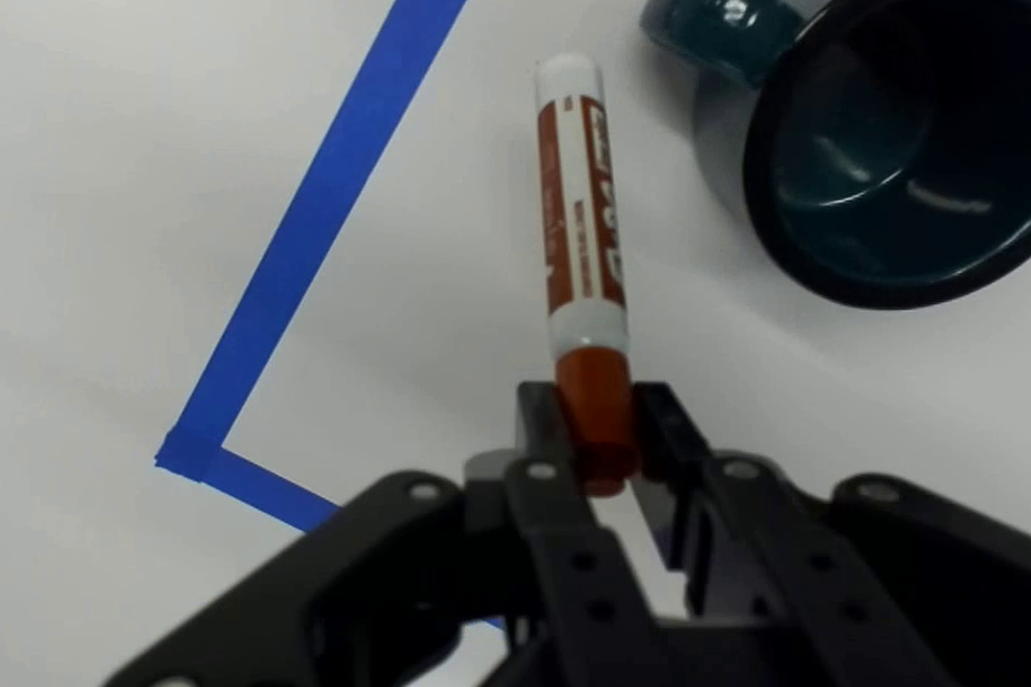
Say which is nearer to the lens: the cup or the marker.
marker

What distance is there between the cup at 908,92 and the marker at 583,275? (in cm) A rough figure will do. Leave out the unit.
19

